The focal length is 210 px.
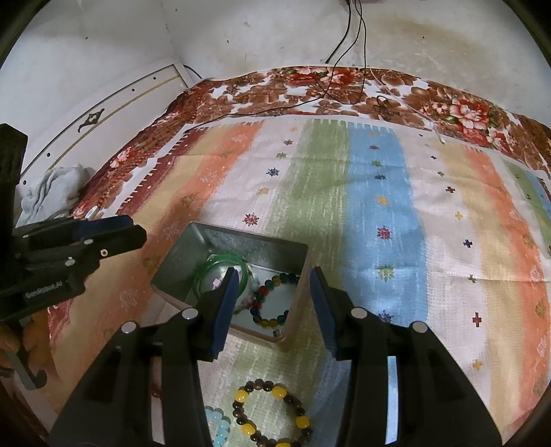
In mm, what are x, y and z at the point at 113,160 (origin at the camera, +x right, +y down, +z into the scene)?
(-582, -222, 569)

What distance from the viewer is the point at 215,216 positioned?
32.2cm

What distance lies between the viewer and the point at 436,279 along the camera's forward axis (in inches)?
7.71

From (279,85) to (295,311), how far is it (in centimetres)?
80.8

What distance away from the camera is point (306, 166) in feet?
1.232

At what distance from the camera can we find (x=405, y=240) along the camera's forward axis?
23.9 cm

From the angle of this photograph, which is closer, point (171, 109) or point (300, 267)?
point (300, 267)

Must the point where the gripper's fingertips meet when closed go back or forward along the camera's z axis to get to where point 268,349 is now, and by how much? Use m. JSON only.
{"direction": "forward", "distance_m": 0.060}

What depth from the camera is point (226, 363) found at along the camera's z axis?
18.1 cm

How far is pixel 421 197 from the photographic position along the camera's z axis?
0.929 ft

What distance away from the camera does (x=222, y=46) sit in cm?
74.7

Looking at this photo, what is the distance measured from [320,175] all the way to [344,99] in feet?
1.368

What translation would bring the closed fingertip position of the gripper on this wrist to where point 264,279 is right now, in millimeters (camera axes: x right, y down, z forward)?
(-14, 30, 113)

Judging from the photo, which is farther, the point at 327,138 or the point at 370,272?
the point at 327,138

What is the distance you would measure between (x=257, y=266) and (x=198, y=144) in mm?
415

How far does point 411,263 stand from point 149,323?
1.097ft

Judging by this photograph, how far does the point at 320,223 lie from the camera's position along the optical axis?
11.33 inches

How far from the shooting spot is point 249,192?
0.349m

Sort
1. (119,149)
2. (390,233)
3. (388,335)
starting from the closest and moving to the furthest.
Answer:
(388,335) < (390,233) < (119,149)

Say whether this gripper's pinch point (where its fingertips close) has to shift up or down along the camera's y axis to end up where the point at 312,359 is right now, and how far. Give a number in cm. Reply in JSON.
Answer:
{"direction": "down", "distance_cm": 9.8}

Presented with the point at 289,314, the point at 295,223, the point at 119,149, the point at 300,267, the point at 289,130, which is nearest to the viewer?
the point at 289,314

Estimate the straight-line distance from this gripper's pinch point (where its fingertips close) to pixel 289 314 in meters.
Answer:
0.038

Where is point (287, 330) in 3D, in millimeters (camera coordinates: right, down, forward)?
(9, 81, 144)

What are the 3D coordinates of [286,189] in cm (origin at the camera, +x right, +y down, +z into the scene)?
(1.8, -5.4, 34.2)

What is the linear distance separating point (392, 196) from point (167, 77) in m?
1.152

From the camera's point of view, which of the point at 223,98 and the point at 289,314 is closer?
the point at 289,314

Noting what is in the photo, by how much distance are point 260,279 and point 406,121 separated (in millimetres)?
569
